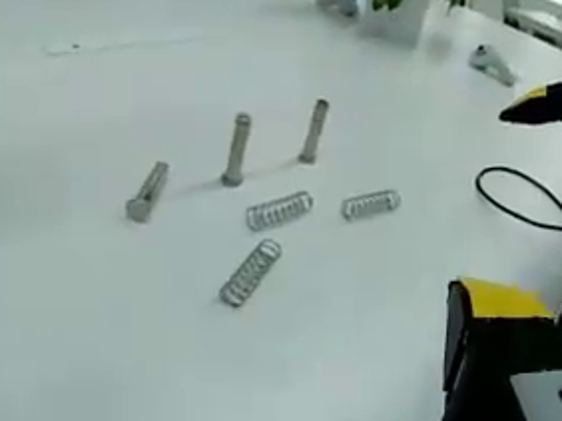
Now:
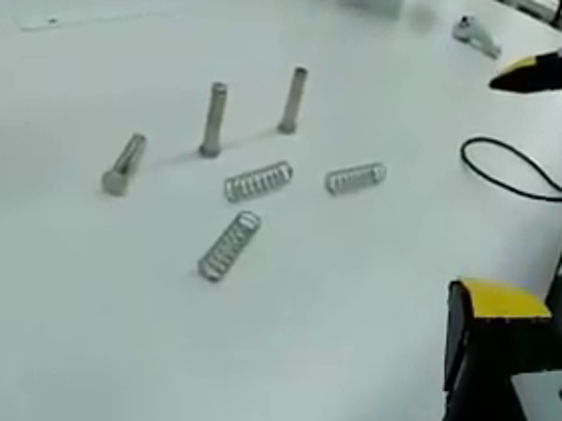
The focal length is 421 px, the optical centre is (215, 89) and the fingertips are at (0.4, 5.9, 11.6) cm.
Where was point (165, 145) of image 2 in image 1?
[188, 173]
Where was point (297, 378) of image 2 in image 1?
[313, 400]
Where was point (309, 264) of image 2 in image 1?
[327, 291]
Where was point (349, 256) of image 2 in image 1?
[366, 283]
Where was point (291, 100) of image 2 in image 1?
[312, 131]
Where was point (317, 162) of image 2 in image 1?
[335, 190]
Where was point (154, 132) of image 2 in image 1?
[177, 161]
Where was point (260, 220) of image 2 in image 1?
[280, 248]
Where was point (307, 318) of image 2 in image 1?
[324, 343]
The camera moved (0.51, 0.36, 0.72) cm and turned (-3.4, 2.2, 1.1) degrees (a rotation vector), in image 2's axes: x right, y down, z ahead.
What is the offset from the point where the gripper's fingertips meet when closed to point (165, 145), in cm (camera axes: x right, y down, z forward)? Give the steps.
Match in image 1: (188, 173)
Lens distortion: small
Corrected for the turn = (188, 173) rotated by (3.4, -2.2, -1.1) degrees = (173, 148)
Parallax in x = 173 - 165 = 8 px, too small to triangulate
Depth by eye ≈ 32.4 cm
Right of the camera = (x - centre x) · depth / focal length = (165 - 215) · 32.4 / 421 = -3.8 cm
Down from the camera = (y - centre y) · depth / focal length = (145 - 89) · 32.4 / 421 = 4.3 cm
From the fingertips = (right, down, depth) - fingertips = (-3.8, 4.3, 32.4) - (0.4, 5.9, 11.6) = (-4.2, -1.6, 20.8) cm
If I closed now, would that point be between the fingertips? no
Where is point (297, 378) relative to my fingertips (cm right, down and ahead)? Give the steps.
Match in image 1: (313, 400)
Lens distortion: too large to triangulate
Depth by eye ≈ 16.5 cm
Right of the camera ≈ 3.9 cm
Down from the camera ≈ 13.8 cm
From the fingertips = (right, down, depth) - fingertips = (3.9, 13.8, 16.5) - (0.4, 5.9, 11.6) = (3.5, 7.9, 4.9) cm
If I closed now, would that point be between the fingertips? no
